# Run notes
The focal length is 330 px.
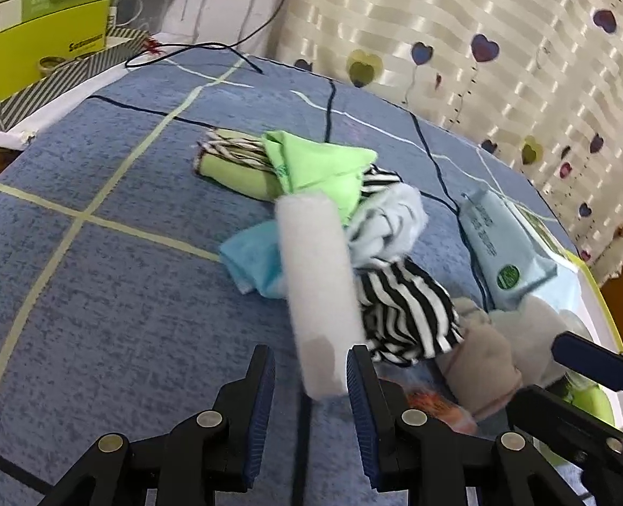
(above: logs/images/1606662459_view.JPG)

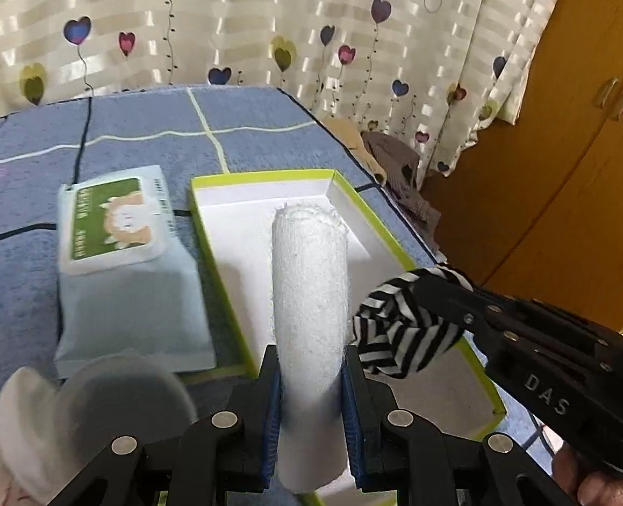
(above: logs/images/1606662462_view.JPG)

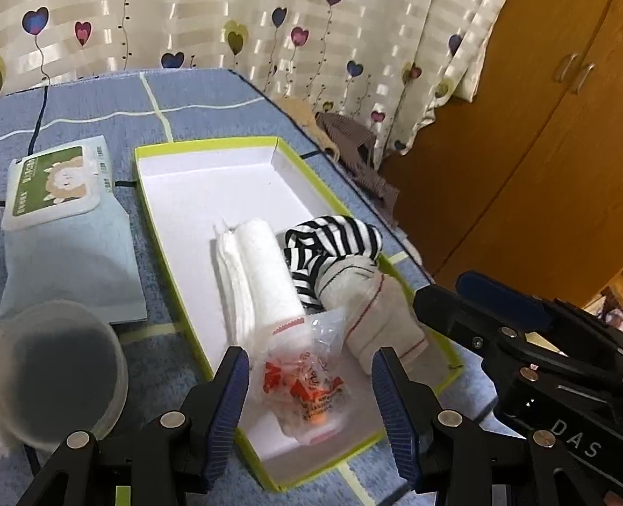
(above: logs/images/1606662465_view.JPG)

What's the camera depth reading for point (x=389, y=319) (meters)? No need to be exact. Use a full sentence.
The distance between the camera and point (x=389, y=319) comes out to 0.19m.

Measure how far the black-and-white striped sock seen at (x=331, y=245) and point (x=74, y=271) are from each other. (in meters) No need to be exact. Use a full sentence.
The segment joining the black-and-white striped sock seen at (x=331, y=245) and point (x=74, y=271) has a length of 0.17m.

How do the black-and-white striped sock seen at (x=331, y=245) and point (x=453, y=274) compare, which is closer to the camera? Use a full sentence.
Of the black-and-white striped sock seen at (x=331, y=245) and point (x=453, y=274), the shallower in depth is the black-and-white striped sock seen at (x=331, y=245).

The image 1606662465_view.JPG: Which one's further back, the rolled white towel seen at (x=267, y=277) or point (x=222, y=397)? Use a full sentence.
From the camera's viewpoint, the farther of the rolled white towel seen at (x=267, y=277) and point (x=222, y=397) is the rolled white towel seen at (x=267, y=277).

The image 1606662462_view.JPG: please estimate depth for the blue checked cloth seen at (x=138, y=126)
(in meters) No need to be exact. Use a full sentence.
The blue checked cloth seen at (x=138, y=126) has a depth from the camera of 0.37m.

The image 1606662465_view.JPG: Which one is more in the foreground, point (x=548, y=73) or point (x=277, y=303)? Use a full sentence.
Of the two, point (x=548, y=73) and point (x=277, y=303), the one nearest the camera is point (x=277, y=303).

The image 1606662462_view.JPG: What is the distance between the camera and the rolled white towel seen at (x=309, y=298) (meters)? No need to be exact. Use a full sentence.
The distance from the camera to the rolled white towel seen at (x=309, y=298) is 0.11m.

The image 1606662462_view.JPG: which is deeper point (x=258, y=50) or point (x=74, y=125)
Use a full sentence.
Of point (x=258, y=50) and point (x=74, y=125), the more remote from the camera is point (x=258, y=50).

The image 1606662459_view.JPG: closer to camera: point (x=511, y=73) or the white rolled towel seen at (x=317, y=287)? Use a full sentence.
Of point (x=511, y=73) and the white rolled towel seen at (x=317, y=287), the camera is closer to the white rolled towel seen at (x=317, y=287).

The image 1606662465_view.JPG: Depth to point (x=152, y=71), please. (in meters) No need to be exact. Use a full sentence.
The picture puts point (x=152, y=71) at a depth of 0.46m.

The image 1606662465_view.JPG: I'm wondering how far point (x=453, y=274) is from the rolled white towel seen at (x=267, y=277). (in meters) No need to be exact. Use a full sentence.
The direct distance between the rolled white towel seen at (x=267, y=277) and point (x=453, y=274) works out to 0.95m.

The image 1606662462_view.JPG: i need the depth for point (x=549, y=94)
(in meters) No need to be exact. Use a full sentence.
From the lens, point (x=549, y=94) is about 0.65m away.

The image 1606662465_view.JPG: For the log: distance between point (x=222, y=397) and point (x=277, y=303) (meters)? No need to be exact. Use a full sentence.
Measured in 3D, the distance from point (x=222, y=397) to point (x=277, y=303) is 0.11m.

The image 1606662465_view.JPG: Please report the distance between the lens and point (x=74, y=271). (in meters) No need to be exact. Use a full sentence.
The camera sees point (x=74, y=271) at a depth of 0.14m.

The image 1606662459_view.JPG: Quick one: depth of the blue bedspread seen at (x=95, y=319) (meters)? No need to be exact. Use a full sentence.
The range from the camera to the blue bedspread seen at (x=95, y=319) is 0.15m.

